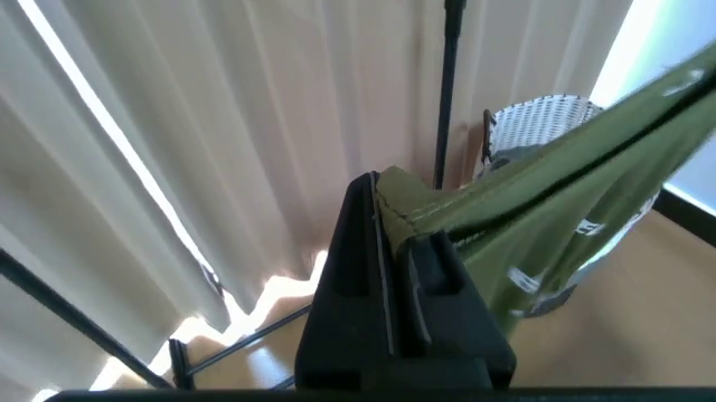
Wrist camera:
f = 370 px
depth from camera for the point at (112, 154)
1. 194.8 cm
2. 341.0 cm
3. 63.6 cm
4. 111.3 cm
3
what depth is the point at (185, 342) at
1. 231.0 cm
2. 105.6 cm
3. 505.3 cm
2
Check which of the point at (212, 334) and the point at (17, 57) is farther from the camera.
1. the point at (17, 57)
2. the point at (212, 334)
2
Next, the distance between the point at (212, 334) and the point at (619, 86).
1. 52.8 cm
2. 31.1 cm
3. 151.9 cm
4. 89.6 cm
3
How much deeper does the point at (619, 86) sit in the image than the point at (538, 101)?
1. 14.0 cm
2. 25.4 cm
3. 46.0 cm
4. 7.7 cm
2
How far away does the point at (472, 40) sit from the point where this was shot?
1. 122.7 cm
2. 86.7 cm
2
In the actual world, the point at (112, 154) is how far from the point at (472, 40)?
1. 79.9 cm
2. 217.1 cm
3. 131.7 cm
1
